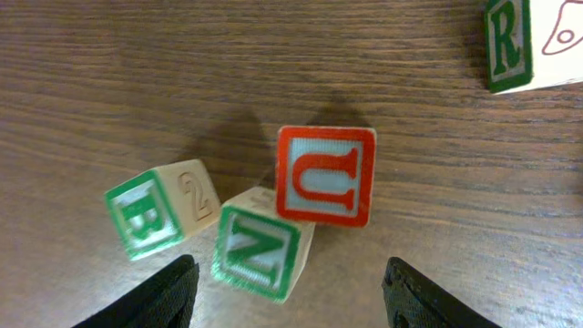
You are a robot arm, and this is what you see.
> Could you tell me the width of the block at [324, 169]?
Something like 3.0 centimetres.
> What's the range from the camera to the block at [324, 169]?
It's about 9.0 centimetres away.
